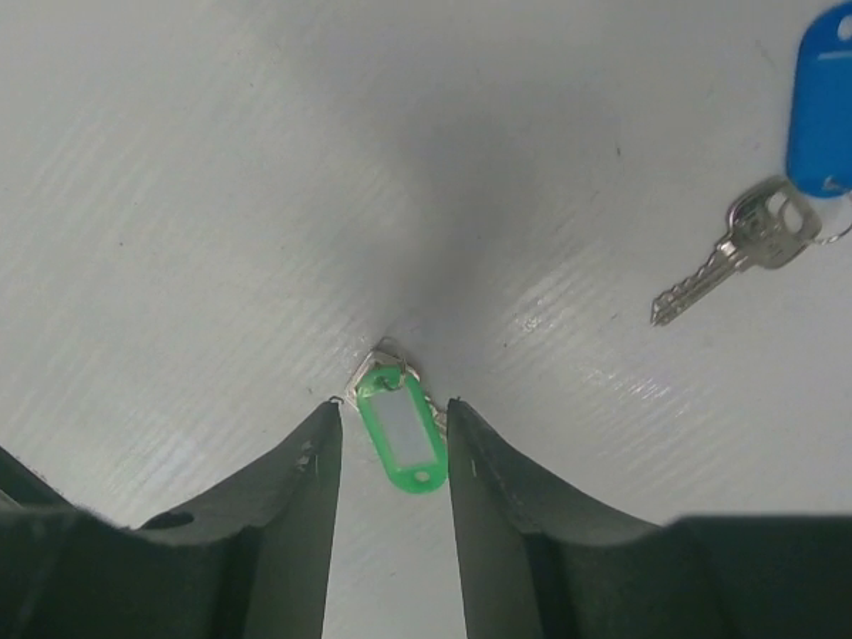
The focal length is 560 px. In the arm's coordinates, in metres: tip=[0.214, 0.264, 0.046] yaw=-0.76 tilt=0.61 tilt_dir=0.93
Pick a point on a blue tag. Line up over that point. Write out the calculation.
Blue tag: pixel (818, 162)
Going straight down, the gripper lands at: (404, 374)
Error right in the picture: about 0.117 m
Error up in the picture: about 0.064 m
Picture right, in the arm's axes = (cos(yaw), sin(yaw)) = (cos(-0.76), sin(-0.76)) = (0.725, -0.689)
Picture up, in the arm's axes = (-sin(yaw), cos(yaw)) = (0.689, 0.725)
Move = error right * picture right + error up * picture up = 0.117 * (0.725, -0.689) + 0.064 * (0.689, 0.725) = (0.129, -0.034) m
Goal = tip + move = (0.214, 0.264) + (0.129, -0.034) = (0.343, 0.230) m
Length of the move = sqrt(0.129^2 + (-0.034)^2) = 0.133 m
Lined up to begin with (within 0.02 m)? 0.133 >= 0.02, so no
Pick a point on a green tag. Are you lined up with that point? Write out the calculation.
Green tag: pixel (394, 412)
Going straight down, the gripper lands at: (404, 374)
Error right in the picture: about -0.003 m
Error up in the picture: about -0.014 m
Picture right, in the arm's axes = (cos(yaw), sin(yaw)) = (cos(-0.76), sin(-0.76)) = (0.725, -0.689)
Picture up, in the arm's axes = (-sin(yaw), cos(yaw)) = (0.689, 0.725)
Move = error right * picture right + error up * picture up = -0.003 * (0.725, -0.689) + (-0.014) * (0.689, 0.725) = (-0.012, -0.008) m
Goal = tip + move = (0.214, 0.264) + (-0.012, -0.008) = (0.202, 0.256) m
Length of the move = sqrt((-0.012)^2 + (-0.008)^2) = 0.014 m
Lined up (within 0.02 m)? 0.014 < 0.02, so yes
